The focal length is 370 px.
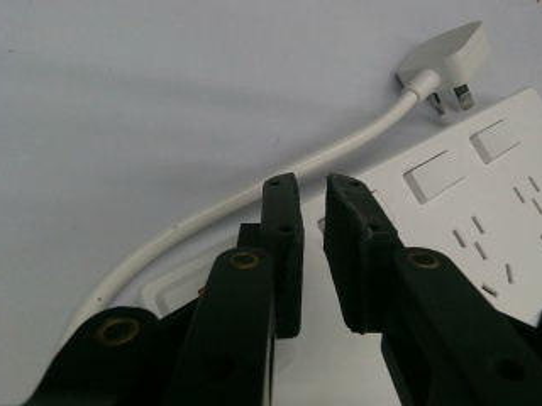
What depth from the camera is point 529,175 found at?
0.535 ft

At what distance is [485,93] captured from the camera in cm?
20.7

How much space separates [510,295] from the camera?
0.466ft

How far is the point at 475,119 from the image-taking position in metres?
0.164

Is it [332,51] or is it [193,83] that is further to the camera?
[332,51]

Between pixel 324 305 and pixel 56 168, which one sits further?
pixel 56 168

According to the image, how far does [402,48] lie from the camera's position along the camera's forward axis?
20.0 centimetres

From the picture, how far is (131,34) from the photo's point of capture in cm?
15.7

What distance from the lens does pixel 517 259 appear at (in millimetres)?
148

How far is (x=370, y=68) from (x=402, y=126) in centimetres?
3.5

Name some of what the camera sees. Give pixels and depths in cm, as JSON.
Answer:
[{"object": "plug", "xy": [447, 53], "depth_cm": 16.3}]

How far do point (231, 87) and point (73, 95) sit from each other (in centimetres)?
6.2

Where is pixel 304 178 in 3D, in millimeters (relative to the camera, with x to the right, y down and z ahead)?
(13, -10, 144)

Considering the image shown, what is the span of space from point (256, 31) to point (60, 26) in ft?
0.271

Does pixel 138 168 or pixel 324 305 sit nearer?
pixel 324 305

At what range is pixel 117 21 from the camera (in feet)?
0.517

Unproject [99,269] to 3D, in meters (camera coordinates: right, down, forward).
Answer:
(-0.059, 0.023, 0.129)

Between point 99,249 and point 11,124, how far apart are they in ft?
0.182
